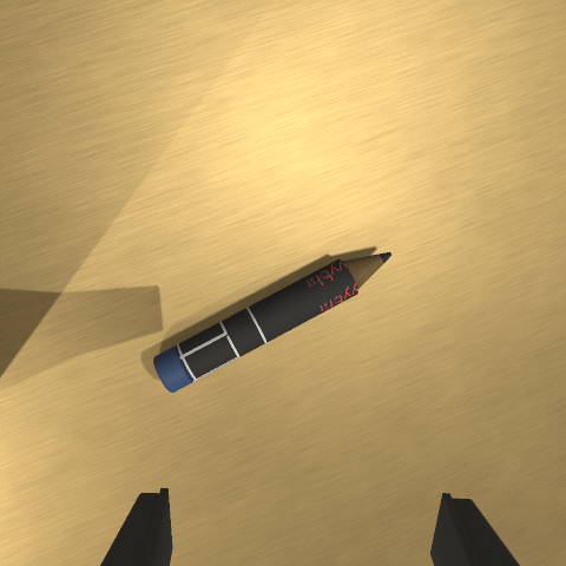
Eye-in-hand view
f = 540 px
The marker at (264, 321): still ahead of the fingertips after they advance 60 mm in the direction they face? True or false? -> true
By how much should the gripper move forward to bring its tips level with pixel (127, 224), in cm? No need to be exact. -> 11 cm
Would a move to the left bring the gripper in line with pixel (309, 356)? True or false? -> false
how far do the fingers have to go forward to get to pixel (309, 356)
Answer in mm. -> 123 mm
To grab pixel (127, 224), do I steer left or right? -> left
